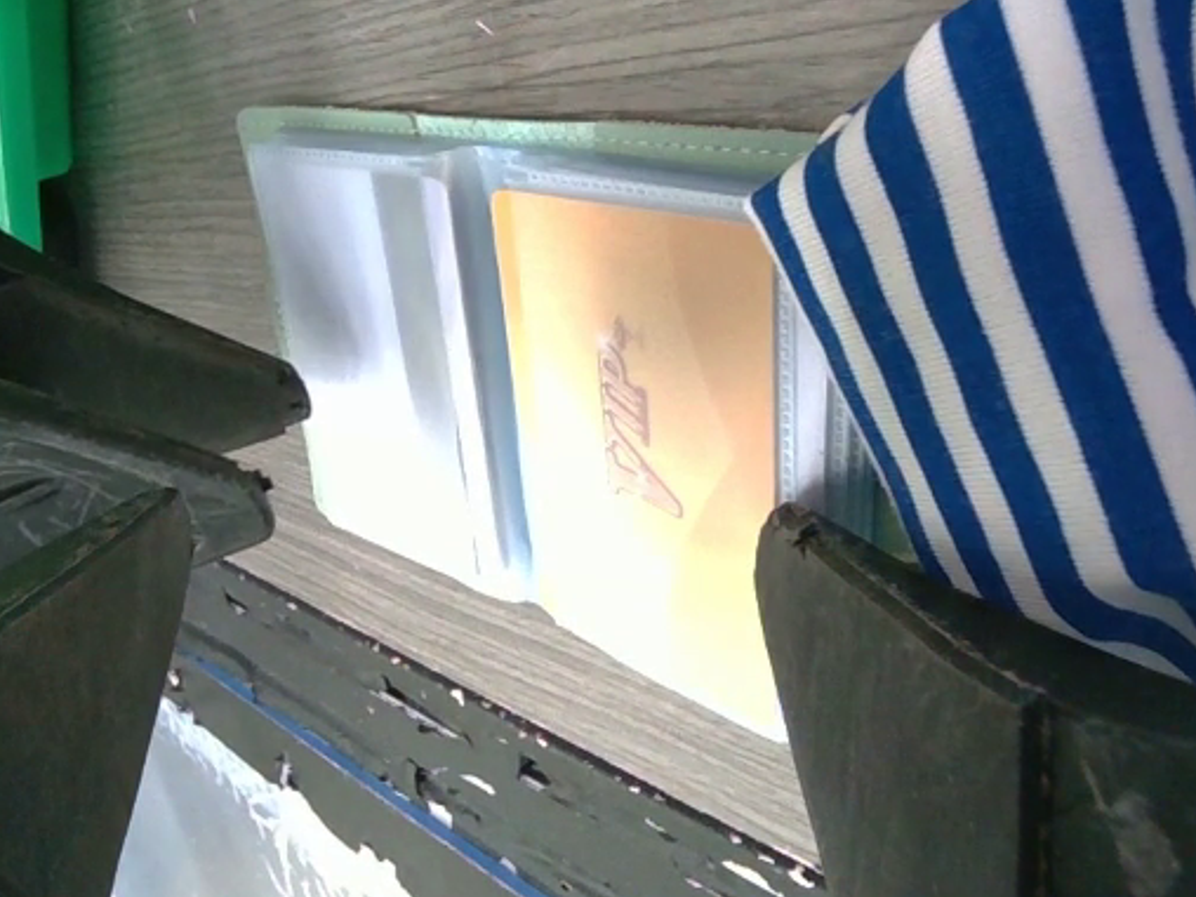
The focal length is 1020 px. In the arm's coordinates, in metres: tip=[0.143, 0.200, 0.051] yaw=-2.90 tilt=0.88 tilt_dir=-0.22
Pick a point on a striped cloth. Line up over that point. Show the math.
Striped cloth: pixel (1135, 234)
Spot straight below the gripper: (613, 441)
Error right in the image ≈ 0.069 m
Error up in the image ≈ 0.061 m
Image right, in the arm's axes = (cos(yaw), sin(yaw)) = (cos(-2.90), sin(-2.90)) = (-0.971, -0.239)
Image up, in the arm's axes = (-sin(yaw), cos(yaw)) = (0.239, -0.971)
Move = error right × image right + error up × image up = 0.069 × (-0.971, -0.239) + 0.061 × (0.239, -0.971) = (-0.052, -0.076) m
Target = tip + move = (0.143, 0.200) + (-0.052, -0.076) = (0.091, 0.124) m
Distance to move = √((-0.052)² + (-0.076)²) = 0.092 m
Lined up before the move (within 0.02 m)? 0.092 ≥ 0.02, so no
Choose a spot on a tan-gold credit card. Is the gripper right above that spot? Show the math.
Tan-gold credit card: pixel (636, 286)
Spot straight below the gripper: (613, 441)
Error right in the image ≈ 0.002 m
Error up in the image ≈ 0.029 m
Image right, in the arm's axes = (cos(yaw), sin(yaw)) = (cos(-2.90), sin(-2.90)) = (-0.971, -0.239)
Image up, in the arm's axes = (-sin(yaw), cos(yaw)) = (0.239, -0.971)
Move = error right × image right + error up × image up = 0.002 × (-0.971, -0.239) + 0.029 × (0.239, -0.971) = (0.005, -0.029) m
Target = tip + move = (0.143, 0.200) + (0.005, -0.029) = (0.148, 0.171) m
Distance to move = √(0.005² + (-0.029)²) = 0.029 m
Lined up (within 0.02 m)? 0.029 ≥ 0.02, so no
